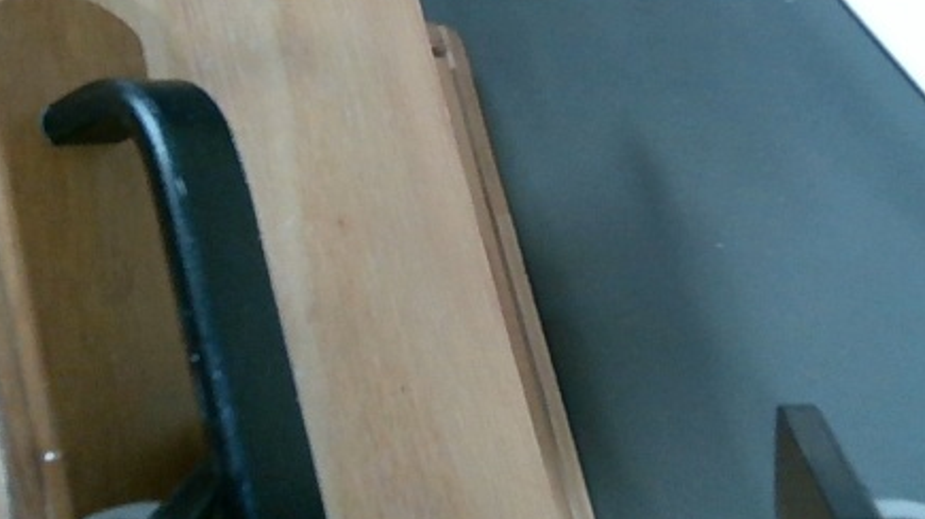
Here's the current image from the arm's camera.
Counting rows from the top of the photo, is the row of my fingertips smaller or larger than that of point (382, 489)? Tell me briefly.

The row number is smaller for the fingertips.

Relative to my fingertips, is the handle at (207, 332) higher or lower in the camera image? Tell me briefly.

In the camera image, the handle at (207, 332) appears higher than the fingertips.

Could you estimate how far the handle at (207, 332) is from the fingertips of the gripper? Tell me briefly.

Around 6.3 centimetres, I'd say.

